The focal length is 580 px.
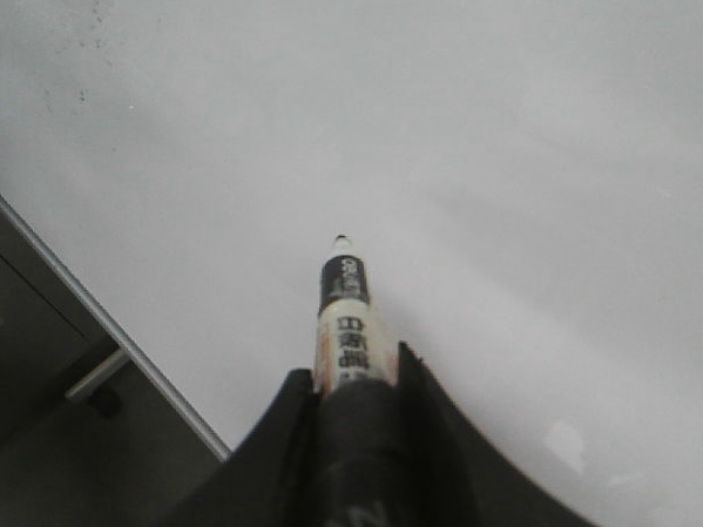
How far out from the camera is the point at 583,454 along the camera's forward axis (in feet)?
0.81

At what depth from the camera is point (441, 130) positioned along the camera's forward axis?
271 millimetres

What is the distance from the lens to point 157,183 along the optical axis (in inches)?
16.34

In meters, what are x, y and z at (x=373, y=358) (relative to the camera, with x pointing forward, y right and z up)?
(0.113, 0.004, -0.019)

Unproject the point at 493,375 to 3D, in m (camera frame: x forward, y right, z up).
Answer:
(0.271, 0.066, -0.052)

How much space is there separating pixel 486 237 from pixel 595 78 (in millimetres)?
79

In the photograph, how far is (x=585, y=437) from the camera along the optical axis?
0.25m

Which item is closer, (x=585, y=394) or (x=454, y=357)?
(x=585, y=394)

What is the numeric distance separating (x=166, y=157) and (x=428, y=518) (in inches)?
14.74

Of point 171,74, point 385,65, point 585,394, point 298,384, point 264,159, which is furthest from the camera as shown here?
point 171,74

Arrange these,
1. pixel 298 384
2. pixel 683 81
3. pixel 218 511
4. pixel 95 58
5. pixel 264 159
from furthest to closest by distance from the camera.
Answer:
pixel 95 58, pixel 264 159, pixel 683 81, pixel 298 384, pixel 218 511

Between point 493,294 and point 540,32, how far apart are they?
0.370 ft

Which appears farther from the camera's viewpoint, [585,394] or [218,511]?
[585,394]

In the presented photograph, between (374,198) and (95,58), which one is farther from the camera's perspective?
(95,58)

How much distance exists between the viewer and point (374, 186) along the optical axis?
30.1cm

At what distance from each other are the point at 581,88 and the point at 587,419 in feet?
0.44

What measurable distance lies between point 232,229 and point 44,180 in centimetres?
24.9

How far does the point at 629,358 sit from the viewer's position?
230 mm

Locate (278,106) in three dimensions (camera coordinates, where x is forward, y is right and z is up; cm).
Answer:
(33.0, -4.2, 9.0)

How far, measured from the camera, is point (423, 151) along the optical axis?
280 mm

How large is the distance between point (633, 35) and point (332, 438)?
0.650ft

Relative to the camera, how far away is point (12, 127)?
52.9 cm

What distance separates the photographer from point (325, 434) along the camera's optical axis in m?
0.09
